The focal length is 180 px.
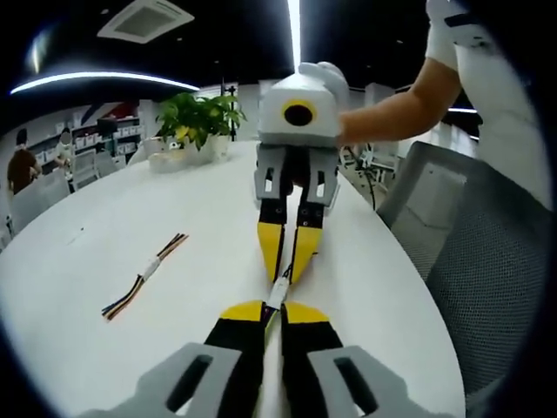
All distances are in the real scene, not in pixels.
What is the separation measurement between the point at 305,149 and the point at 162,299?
0.207 meters

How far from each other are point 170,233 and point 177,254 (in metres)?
0.058

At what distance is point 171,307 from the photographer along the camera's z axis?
5.23 inches

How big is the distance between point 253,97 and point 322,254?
592.7cm

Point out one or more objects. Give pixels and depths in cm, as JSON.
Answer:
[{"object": "small white jst connector joint", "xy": [278, 293], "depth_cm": 13.0}, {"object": "round white table", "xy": [130, 209], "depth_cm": 31.0}, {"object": "white sleeve", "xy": [144, 275], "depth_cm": 15.5}]

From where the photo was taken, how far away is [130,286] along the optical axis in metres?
0.142

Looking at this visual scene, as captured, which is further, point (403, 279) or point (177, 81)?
point (177, 81)

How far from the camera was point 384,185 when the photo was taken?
283.3 centimetres

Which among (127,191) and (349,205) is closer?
(349,205)

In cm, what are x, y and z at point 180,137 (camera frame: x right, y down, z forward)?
(-34.0, -28.3, 54.8)

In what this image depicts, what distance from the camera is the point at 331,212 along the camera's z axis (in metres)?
0.322

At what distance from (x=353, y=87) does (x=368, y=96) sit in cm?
61.9

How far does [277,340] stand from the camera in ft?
0.385

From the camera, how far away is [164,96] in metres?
4.459

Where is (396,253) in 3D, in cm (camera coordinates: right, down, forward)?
(16.7, 5.2, 21.2)

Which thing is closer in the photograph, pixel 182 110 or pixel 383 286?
pixel 383 286

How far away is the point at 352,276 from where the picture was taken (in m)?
0.180

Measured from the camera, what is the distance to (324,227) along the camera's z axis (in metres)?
0.273
